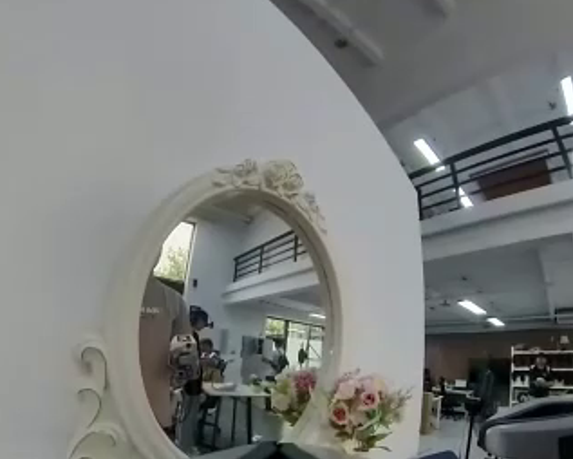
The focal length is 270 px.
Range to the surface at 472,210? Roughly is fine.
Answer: approx. 264 cm
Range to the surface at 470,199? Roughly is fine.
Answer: approx. 300 cm
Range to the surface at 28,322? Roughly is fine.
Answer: approx. 28 cm
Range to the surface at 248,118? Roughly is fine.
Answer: approx. 66 cm
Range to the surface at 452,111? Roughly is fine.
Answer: approx. 383 cm
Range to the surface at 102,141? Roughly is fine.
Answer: approx. 44 cm
